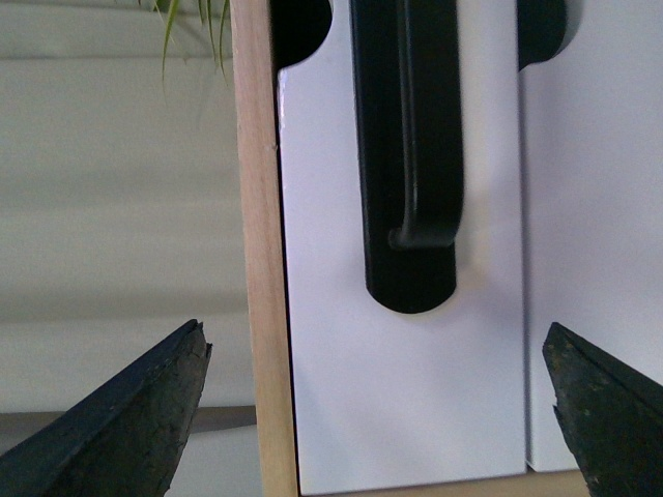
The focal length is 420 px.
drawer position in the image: [404, 393]
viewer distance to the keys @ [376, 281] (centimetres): can't see any keys
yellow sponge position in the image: not found
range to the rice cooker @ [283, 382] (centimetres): not in frame
